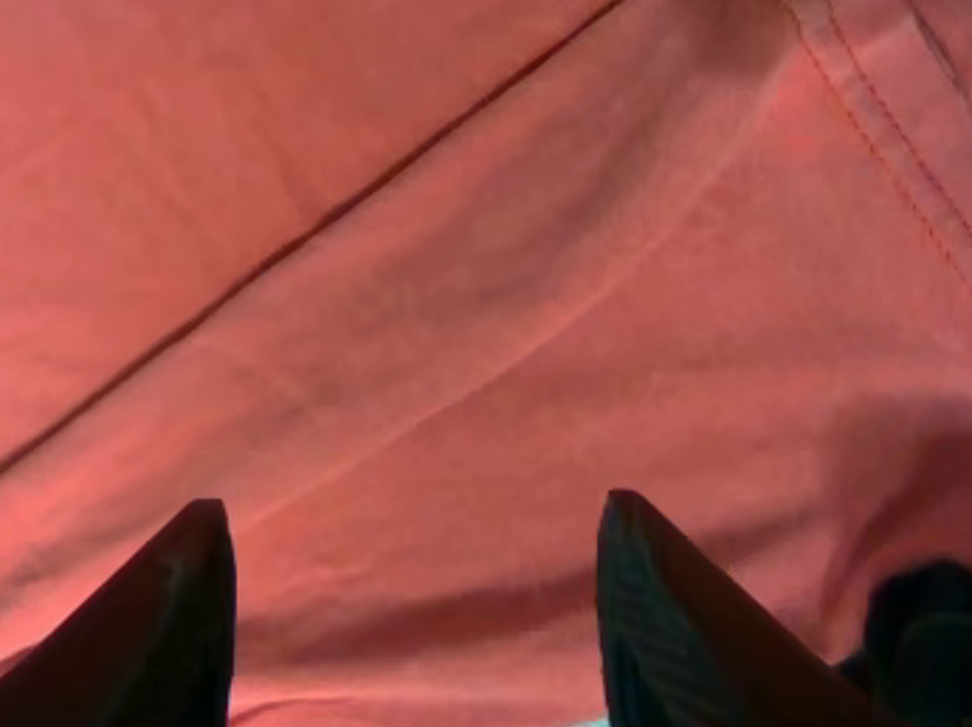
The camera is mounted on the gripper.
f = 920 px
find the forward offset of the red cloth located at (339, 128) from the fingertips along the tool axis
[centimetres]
13.8 centimeters
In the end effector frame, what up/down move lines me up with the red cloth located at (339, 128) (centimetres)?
up 0.3 centimeters
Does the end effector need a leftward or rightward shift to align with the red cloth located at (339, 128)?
left
